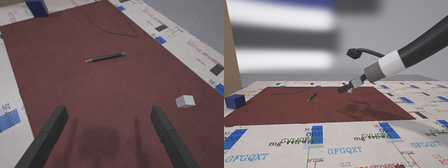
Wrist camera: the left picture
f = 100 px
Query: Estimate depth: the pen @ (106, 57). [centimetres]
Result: The depth is 26.5cm.
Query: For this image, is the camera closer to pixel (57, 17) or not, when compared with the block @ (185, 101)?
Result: nope
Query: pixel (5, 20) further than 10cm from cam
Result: yep
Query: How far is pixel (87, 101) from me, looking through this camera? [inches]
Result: Around 8.4in.
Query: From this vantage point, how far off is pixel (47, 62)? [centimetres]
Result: 25.8cm from the camera.
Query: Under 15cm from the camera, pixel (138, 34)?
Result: nope
